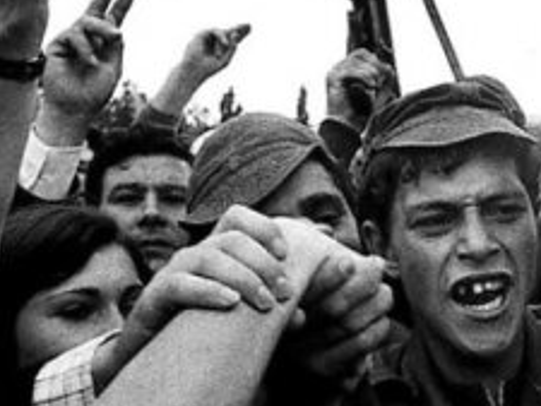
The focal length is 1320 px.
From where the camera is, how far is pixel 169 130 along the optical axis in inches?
179

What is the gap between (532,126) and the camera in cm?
366

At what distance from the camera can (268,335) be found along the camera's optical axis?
1.41 metres

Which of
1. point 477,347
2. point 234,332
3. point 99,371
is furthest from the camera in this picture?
point 477,347

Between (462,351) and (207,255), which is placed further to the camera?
(462,351)

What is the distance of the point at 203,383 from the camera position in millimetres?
1387

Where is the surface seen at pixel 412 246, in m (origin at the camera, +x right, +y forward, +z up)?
(0.30, 2.79, -0.09)

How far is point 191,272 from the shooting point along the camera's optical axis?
1.46 m

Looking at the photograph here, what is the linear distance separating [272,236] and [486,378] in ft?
4.54

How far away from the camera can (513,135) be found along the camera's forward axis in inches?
110

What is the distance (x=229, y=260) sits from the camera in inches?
56.5

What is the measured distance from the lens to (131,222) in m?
4.43

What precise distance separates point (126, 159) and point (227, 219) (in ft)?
9.95

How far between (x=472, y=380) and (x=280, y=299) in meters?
1.38

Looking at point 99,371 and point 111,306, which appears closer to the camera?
point 99,371

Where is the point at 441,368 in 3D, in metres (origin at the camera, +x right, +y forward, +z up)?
(0.36, 2.74, -0.35)

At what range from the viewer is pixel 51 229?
3.02m

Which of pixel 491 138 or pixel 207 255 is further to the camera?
pixel 491 138

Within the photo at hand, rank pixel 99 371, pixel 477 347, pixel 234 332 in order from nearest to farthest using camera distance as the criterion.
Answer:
1. pixel 234 332
2. pixel 99 371
3. pixel 477 347

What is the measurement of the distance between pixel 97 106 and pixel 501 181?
1130 millimetres

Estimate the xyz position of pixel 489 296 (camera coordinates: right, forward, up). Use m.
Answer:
(0.46, 2.71, -0.20)

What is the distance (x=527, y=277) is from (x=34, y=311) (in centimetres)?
107

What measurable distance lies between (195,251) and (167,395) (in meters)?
0.18
